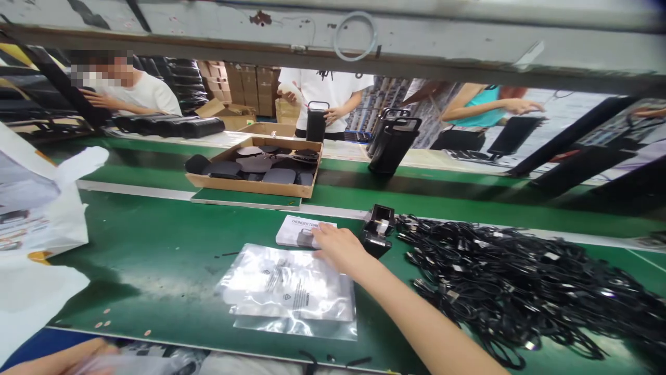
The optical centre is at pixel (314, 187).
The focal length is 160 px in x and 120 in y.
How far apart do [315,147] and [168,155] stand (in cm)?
86.1

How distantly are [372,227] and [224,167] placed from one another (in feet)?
1.498

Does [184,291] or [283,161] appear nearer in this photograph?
[184,291]

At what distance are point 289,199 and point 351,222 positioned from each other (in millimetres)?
182

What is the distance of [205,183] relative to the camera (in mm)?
450

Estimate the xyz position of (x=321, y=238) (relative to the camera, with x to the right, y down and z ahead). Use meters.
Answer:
(0.012, 0.119, 0.285)

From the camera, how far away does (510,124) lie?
2.600 ft

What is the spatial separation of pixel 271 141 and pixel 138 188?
20.63 inches

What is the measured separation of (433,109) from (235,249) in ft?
10.581

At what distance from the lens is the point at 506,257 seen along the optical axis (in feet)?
1.033

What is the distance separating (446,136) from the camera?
1.160 m

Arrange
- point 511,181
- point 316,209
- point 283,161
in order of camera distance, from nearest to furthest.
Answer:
point 316,209 < point 283,161 < point 511,181

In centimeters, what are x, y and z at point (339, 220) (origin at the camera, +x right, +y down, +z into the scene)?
(6.6, 11.5, 42.5)

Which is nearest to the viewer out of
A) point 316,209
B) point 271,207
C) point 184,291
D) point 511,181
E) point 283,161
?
point 184,291

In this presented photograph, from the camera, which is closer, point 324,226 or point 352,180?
point 324,226

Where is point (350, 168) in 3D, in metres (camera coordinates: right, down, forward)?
(0.253, -0.174, 1.138)

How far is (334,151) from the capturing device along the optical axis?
85.1 cm

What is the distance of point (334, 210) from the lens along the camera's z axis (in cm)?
46.7

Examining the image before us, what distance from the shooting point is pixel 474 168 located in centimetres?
82.9

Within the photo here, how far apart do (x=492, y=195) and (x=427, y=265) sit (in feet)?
3.101

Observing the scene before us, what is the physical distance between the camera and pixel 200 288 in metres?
0.269

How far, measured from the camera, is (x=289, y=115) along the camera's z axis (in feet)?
5.903

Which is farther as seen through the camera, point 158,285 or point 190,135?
point 190,135
